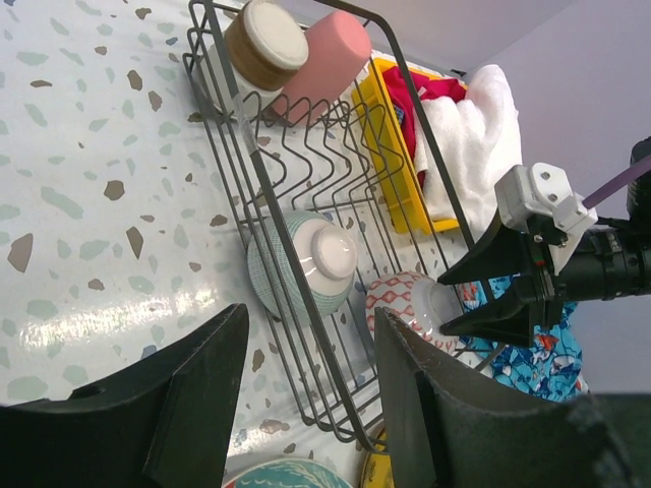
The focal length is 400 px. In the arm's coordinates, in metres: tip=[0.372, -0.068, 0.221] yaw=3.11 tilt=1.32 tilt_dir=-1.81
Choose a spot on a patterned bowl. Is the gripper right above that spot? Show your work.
Patterned bowl: pixel (323, 246)
Where the gripper would land: (145, 365)
Gap right in the picture ≈ 0.109 m
Gap up in the picture ≈ 0.100 m
Picture right, in the arm's axes = (cos(yaw), sin(yaw)) = (cos(3.11), sin(3.11)) = (-1.000, 0.032)
Picture up, in the arm's axes = (-sin(yaw), cos(yaw)) = (-0.032, -1.000)
Move = gap right · picture right + gap up · picture up = 0.109 · (-1.000, 0.032) + 0.100 · (-0.032, -1.000) = (-0.112, -0.097) m
Goal = tip + move = (0.372, -0.068) + (-0.112, -0.097) = (0.260, -0.165) m
Distance to move = √((-0.112)² + (-0.097)²) = 0.148 m
Lined up (within 0.02 m)? 0.148 ≥ 0.02, so no
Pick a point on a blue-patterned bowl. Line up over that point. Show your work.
Blue-patterned bowl: pixel (288, 473)
Where the gripper would land: (145, 365)
Gap right in the picture ≈ 0.122 m
Gap up in the picture ≈ -0.079 m
Picture right, in the arm's axes = (cos(yaw), sin(yaw)) = (cos(3.11), sin(3.11)) = (-1.000, 0.032)
Picture up, in the arm's axes = (-sin(yaw), cos(yaw)) = (-0.032, -1.000)
Move = gap right · picture right + gap up · picture up = 0.122 · (-1.000, 0.032) + (-0.079) · (-0.032, -1.000) = (-0.119, 0.083) m
Goal = tip + move = (0.372, -0.068) + (-0.119, 0.083) = (0.253, 0.015) m
Distance to move = √((-0.119)² + 0.083²) = 0.145 m
Lined up before moving (within 0.02 m)? 0.145 ≥ 0.02, so no
